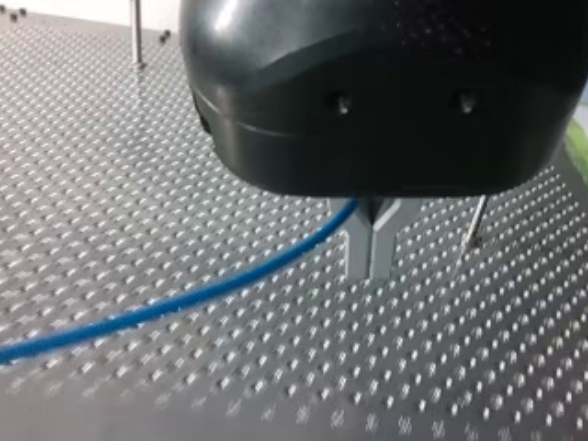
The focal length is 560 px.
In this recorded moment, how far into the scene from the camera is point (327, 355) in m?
0.358

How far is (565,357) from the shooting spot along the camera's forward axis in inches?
14.94

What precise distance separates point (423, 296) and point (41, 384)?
26.1cm

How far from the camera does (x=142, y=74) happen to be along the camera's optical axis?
71.8 centimetres

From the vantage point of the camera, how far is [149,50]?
79.4cm

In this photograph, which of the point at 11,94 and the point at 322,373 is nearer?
the point at 322,373

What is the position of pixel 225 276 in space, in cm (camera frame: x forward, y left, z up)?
(41.1, 5.0, -4.1)

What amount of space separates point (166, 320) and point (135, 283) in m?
0.043

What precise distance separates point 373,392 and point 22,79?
0.547 meters

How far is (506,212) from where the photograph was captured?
0.541m

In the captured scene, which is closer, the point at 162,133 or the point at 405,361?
the point at 405,361

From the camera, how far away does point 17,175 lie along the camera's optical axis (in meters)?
0.494

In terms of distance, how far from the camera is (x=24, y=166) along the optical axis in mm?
507

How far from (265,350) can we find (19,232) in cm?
21.2

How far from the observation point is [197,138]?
592 mm

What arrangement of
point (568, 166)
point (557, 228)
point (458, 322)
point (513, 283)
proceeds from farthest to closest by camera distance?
point (568, 166) > point (557, 228) > point (513, 283) > point (458, 322)

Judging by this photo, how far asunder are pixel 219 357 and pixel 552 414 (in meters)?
0.210

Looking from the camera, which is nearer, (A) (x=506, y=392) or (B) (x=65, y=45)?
(A) (x=506, y=392)

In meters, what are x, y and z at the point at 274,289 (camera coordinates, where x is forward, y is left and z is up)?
(0.406, 0.014, -0.050)

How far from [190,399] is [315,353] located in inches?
3.29

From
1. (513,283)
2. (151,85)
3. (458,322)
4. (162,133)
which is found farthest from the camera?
(151,85)

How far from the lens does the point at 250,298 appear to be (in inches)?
15.53

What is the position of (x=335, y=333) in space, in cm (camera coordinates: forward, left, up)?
(37.6, -2.8, -7.7)
